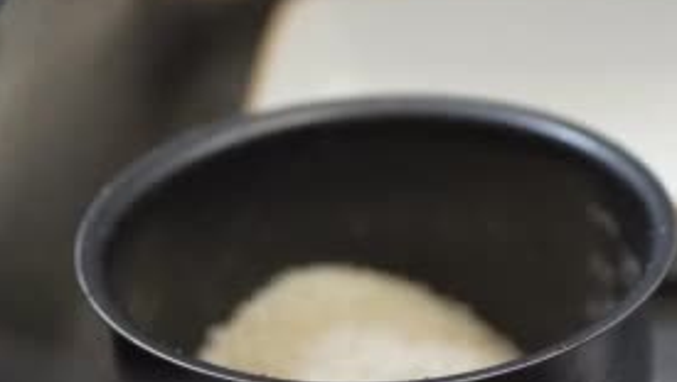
does the white rice sit further than 2000 mm away from the lens
[A] No
[B] Yes
[A]
Along the viewing direction, how far away is the surface at (397, 65)?
[A] 2213 mm
[B] 1105 mm
[C] 552 mm
[B]
What is the distance between the camera and the surface at (355, 20)?
[A] 519 mm
[B] 1115 mm
[B]
If I'm looking through this camera, how far away is the surface at (350, 304)?
[A] 1483 mm
[B] 882 mm
[C] 2496 mm
[D] 524 mm
[B]
Find the distance between the surface at (427, 173) and the camera.
[A] 3385 mm
[B] 1753 mm
[C] 907 mm
[C]
How far is the white rice at (353, 331) located from the surface at (427, 173)?
[A] 66 mm
[B] 206 mm
[C] 116 mm
[A]
